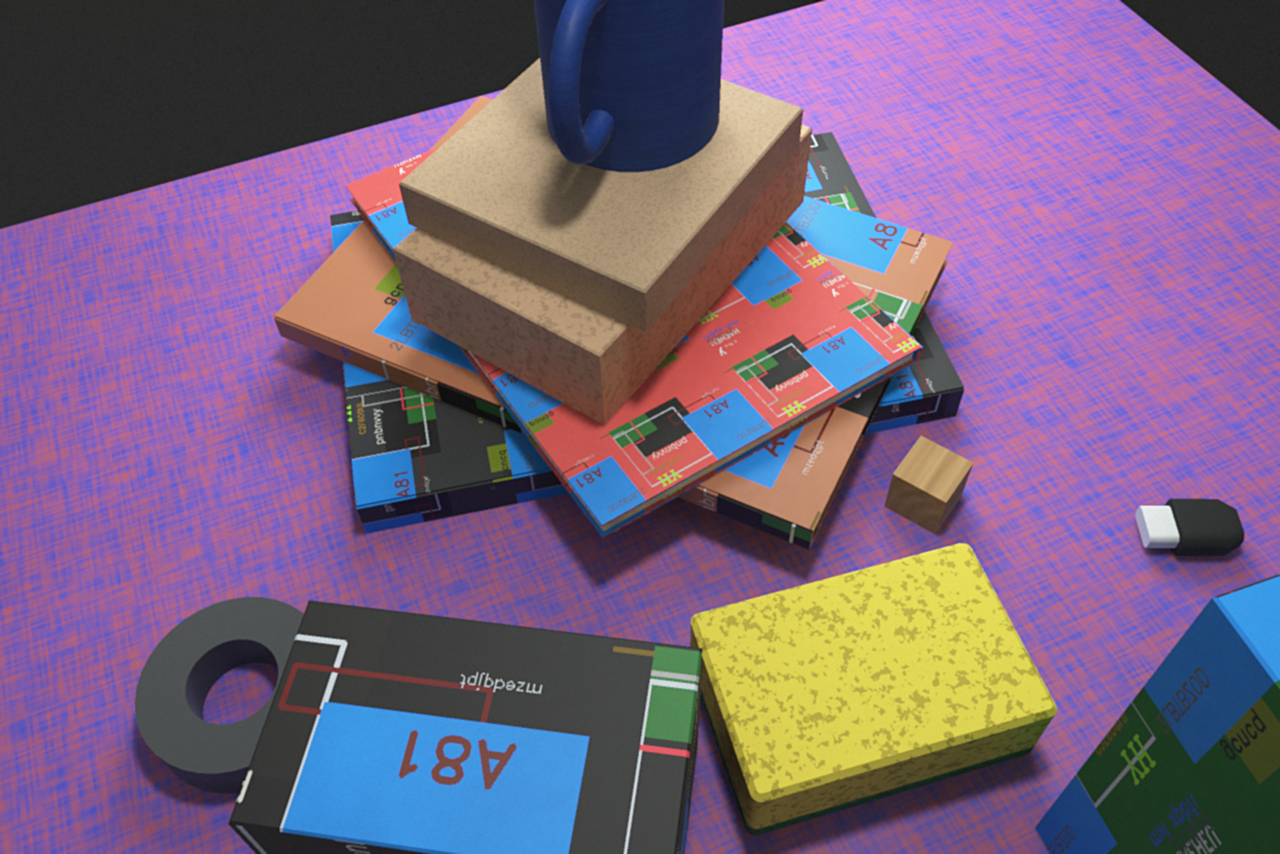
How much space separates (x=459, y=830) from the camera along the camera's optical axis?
1.013 ft

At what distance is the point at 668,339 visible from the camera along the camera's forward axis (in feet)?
1.474

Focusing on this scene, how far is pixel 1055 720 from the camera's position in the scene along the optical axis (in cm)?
40.3

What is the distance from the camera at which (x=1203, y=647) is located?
0.865 feet

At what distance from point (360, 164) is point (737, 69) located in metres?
0.213

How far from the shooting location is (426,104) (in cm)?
208.8

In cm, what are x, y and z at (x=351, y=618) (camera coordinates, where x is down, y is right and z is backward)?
(5.8, -8.8, -34.9)

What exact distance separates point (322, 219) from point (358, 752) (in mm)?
324

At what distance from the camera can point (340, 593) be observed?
0.440 m

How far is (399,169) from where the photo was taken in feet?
1.736

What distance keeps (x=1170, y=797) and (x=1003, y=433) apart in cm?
20.8

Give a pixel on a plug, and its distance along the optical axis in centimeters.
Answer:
(1191, 527), 43.4 centimeters

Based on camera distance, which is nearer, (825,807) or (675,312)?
(825,807)

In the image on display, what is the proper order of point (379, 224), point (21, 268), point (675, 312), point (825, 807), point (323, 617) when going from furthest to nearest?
1. point (21, 268)
2. point (379, 224)
3. point (675, 312)
4. point (825, 807)
5. point (323, 617)

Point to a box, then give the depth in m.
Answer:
(592, 211), 0.416 m

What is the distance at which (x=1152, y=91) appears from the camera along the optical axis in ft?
2.022

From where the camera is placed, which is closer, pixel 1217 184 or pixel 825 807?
pixel 825 807

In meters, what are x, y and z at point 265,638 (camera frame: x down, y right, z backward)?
(0.076, -0.134, -0.408)
